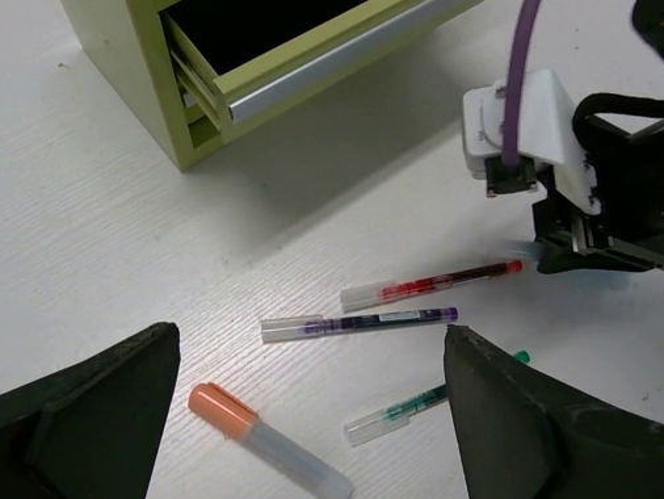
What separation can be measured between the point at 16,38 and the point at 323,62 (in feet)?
1.015

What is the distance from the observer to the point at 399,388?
354mm

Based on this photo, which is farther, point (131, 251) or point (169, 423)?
point (131, 251)

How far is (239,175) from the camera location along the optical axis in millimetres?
407

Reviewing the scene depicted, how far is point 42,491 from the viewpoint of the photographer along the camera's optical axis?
7.8 cm

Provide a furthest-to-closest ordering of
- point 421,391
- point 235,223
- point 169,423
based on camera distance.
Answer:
1. point 235,223
2. point 421,391
3. point 169,423

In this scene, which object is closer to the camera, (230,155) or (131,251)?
(131,251)

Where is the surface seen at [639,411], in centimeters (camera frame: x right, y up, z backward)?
(22.2, -11.7, -36.4)

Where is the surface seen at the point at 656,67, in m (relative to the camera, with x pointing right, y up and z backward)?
(0.308, 0.172, -0.497)

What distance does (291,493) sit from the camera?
32.1cm

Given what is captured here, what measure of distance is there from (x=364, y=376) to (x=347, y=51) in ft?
0.681

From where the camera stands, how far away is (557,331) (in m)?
0.381

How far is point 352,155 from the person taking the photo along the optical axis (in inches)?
16.71

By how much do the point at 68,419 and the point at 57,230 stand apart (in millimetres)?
330

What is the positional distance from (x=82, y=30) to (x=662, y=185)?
1.330 ft

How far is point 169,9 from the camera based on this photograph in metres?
0.288

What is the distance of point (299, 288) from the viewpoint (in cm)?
37.5

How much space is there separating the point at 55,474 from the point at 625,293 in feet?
1.378

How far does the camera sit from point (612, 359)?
377 millimetres

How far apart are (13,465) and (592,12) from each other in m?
0.600

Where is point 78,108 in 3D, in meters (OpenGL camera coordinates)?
(-0.204, 0.113, -0.416)

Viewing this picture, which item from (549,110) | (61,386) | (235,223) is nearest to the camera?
(61,386)

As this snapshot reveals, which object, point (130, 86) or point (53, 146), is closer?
point (130, 86)
